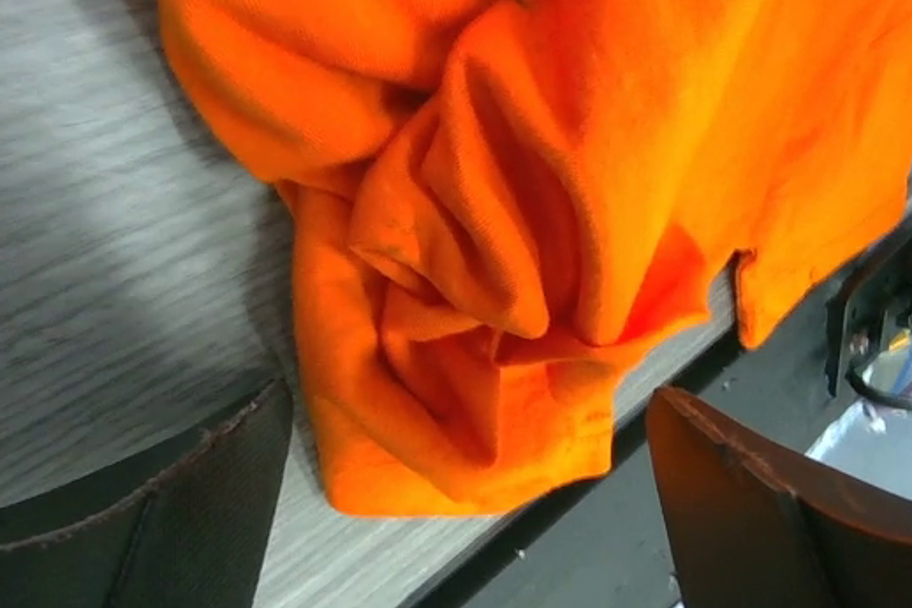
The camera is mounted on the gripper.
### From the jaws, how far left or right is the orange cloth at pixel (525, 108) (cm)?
1 cm right or so.

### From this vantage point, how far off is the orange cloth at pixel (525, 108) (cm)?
About 11 cm.

